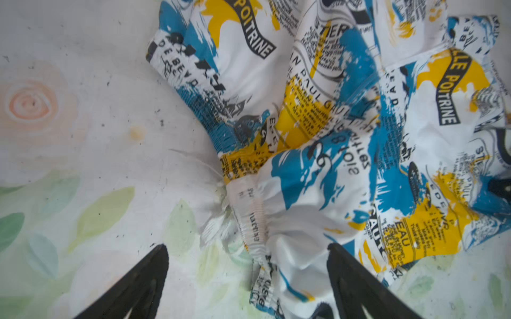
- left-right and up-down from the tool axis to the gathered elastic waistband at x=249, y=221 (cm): right 0.1, down 2.3
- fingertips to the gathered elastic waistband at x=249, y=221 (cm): 5.1
